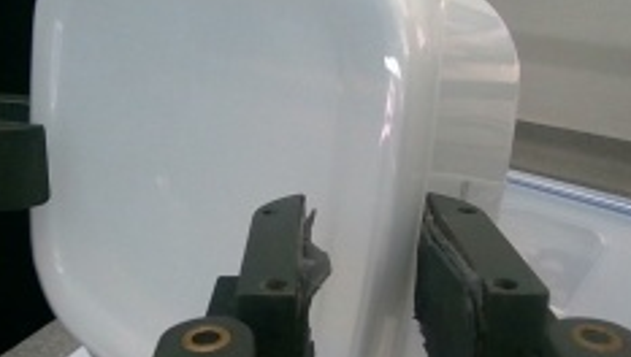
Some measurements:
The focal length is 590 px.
Input: Compute the depth of pixel <621, 112> in camera coordinates. Measure in cm.
Output: Looks like 158.8cm.
Input: So how far away from us is pixel <261, 12> in this picture in cm?
Output: I'd estimate 12.1cm.
Input: Estimate, in the real 3D scene, the distance from pixel <41, 347> to pixel <71, 147>. Measure in cm.
Output: Around 142.5cm, point to point.
Input: Depth-wise, pixel <41, 347> or pixel <247, 136>: which comes first?
Output: It looks like pixel <247, 136> is nearer.
Input: I'm wondering how far pixel <621, 112> is from pixel <364, 117>. Measure in cm.
Output: Straight line: 170.4cm.
Input: Need depth of pixel <1, 12> from the camera. Measure in cm.
Output: Its depth is about 102.4cm.
Input: Pixel <71, 147> — depth in cm?
Output: I'd say 19.2cm.
